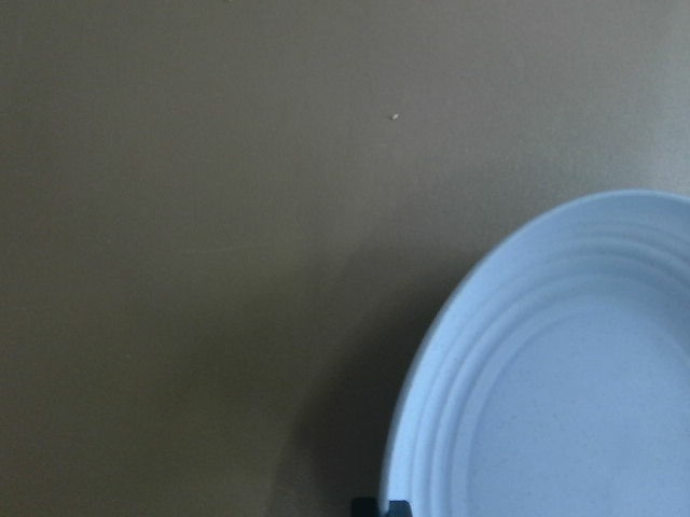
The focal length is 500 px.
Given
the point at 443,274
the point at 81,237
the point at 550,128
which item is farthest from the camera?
the point at 550,128

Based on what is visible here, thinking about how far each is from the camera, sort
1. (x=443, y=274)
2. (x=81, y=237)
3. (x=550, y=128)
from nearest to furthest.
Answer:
(x=81, y=237), (x=443, y=274), (x=550, y=128)

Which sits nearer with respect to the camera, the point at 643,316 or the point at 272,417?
the point at 272,417

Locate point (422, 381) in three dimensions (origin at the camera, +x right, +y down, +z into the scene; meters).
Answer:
(0.026, 0.041, 0.169)

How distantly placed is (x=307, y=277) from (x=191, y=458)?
72mm

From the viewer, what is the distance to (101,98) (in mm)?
171

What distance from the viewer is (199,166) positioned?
0.583ft

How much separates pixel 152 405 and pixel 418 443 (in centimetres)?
8.9

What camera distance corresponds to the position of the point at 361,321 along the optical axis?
0.614ft

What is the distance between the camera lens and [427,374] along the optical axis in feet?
0.560

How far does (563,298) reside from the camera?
198mm

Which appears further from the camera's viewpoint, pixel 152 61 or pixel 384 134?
pixel 384 134

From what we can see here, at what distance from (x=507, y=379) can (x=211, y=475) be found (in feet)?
0.365

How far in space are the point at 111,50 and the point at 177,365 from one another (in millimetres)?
111

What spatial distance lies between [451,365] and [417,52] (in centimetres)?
12.8

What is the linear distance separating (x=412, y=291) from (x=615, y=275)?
0.277 feet

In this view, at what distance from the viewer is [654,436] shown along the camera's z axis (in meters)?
0.209

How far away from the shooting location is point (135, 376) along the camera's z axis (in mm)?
164

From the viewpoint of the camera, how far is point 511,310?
0.187 metres

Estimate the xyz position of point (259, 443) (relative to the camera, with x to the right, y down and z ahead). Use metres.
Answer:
(-0.029, 0.062, 0.172)

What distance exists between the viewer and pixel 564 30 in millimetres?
231

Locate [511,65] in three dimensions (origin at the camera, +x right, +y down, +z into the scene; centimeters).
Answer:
(7.3, -8.6, 22.0)

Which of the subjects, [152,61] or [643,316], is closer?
[152,61]
